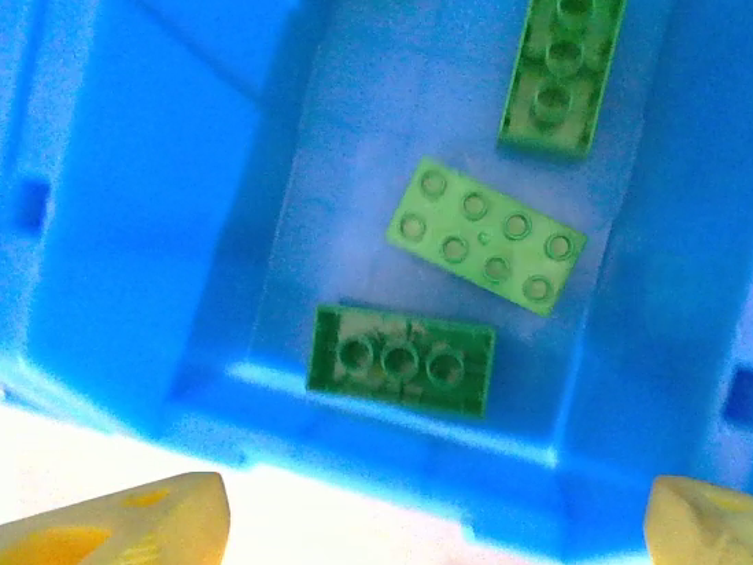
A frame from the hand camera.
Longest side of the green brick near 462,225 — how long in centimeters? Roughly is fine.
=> 6 cm
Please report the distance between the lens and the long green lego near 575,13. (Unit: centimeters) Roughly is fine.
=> 18 cm
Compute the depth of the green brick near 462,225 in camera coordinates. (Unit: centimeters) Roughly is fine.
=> 19 cm
